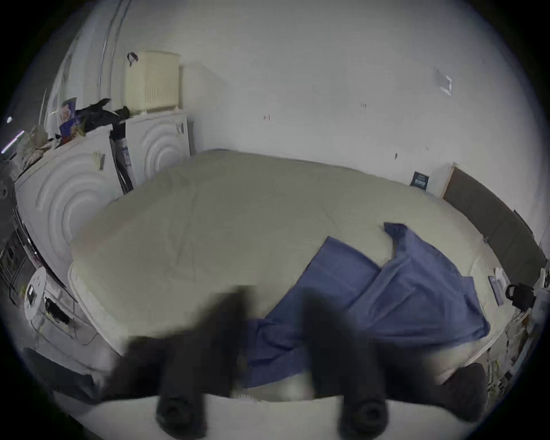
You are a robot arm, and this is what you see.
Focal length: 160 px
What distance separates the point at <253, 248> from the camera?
Roughly 35.8 centimetres.

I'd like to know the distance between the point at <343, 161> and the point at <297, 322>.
Looks like 109.1 centimetres.

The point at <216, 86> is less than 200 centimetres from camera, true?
Yes.

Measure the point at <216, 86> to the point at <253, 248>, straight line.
Somewhere around 122.7 centimetres.

